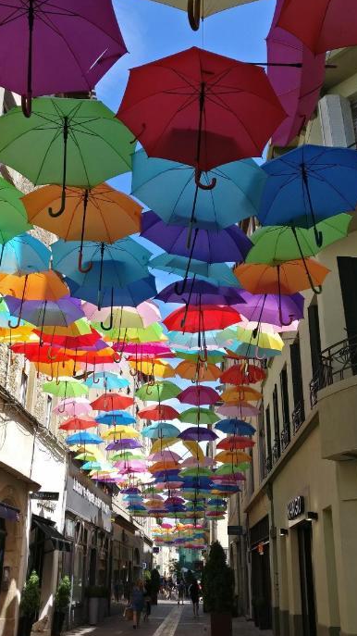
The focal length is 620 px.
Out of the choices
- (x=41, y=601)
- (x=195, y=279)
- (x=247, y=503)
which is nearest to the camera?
(x=195, y=279)

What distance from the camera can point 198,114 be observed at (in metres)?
5.94

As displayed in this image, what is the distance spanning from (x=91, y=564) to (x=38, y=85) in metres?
28.0

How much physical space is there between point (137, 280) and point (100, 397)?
1030cm

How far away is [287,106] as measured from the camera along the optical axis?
6.62 m

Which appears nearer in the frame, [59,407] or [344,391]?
[344,391]

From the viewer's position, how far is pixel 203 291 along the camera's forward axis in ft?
32.7

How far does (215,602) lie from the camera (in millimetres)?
18005

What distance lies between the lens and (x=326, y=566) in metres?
12.2

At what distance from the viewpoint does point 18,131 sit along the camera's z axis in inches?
270

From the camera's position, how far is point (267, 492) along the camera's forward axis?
2204cm

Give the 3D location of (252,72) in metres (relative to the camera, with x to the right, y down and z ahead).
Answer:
(0.67, -2.25, 5.63)

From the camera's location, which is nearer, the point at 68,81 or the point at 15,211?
the point at 68,81

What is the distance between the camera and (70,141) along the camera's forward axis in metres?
6.93

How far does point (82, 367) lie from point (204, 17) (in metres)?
11.8

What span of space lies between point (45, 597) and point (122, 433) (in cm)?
601

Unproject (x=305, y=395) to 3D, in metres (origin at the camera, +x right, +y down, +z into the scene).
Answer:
(3.06, 1.87, 14.93)

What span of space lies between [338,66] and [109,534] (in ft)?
98.2

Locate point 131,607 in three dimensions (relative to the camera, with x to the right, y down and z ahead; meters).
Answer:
(-2.09, 12.93, 27.87)

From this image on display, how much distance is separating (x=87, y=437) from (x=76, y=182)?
15735 mm

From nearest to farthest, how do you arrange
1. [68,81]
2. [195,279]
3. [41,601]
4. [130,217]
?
[68,81]
[130,217]
[195,279]
[41,601]

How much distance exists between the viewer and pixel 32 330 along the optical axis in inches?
495

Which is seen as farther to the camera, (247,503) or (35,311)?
(247,503)
